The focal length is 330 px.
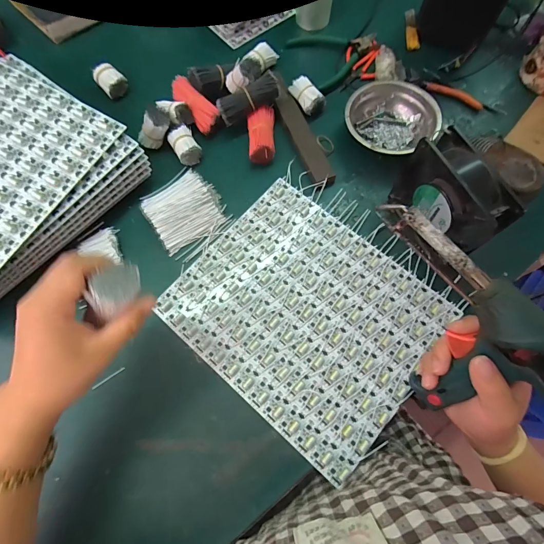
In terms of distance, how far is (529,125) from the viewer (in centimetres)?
50.0

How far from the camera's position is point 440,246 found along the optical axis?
257mm

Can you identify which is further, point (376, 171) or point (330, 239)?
point (376, 171)

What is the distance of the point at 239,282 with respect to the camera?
405 millimetres

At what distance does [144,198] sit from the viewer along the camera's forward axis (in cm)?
44.8

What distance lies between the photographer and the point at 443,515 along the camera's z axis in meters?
0.218

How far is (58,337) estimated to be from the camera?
224mm

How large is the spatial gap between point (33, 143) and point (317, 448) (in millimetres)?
477

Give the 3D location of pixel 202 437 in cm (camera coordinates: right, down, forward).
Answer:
(-7.5, 17.9, 35.2)

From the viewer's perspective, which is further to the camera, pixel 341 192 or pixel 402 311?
pixel 341 192

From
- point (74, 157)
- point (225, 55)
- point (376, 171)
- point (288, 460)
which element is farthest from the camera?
point (225, 55)

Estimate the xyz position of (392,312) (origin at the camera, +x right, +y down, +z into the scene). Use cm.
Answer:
(14.6, 4.9, 39.3)

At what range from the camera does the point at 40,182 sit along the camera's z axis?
1.214ft

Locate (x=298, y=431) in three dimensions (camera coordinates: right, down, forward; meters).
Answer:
(0.029, 0.173, 0.352)

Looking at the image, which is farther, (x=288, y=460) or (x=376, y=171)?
(x=376, y=171)

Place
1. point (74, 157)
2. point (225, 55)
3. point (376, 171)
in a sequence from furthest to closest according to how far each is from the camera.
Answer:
point (225, 55) > point (376, 171) > point (74, 157)

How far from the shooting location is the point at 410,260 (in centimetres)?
41.2

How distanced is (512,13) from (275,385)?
745 millimetres

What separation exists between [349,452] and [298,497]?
0.257 feet

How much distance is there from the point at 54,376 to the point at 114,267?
8.6 centimetres

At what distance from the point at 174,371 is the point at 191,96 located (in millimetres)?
384

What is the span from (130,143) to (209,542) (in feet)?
1.475

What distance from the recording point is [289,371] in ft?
1.206
